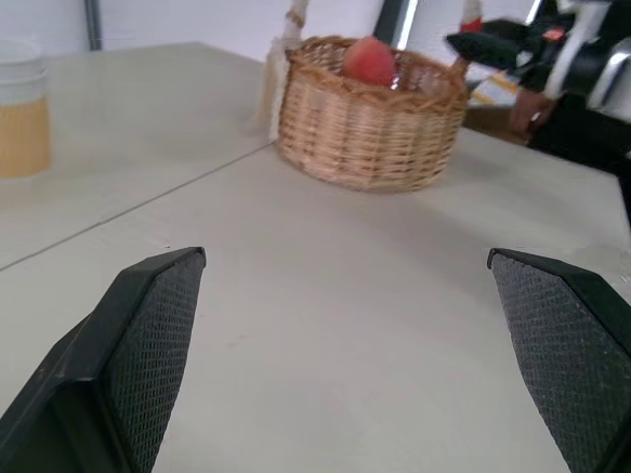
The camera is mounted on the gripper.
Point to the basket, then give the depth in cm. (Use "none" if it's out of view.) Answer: [369, 122], 39.0 cm
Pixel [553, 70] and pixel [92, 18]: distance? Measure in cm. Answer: 82.1
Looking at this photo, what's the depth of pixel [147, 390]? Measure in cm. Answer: 7.1
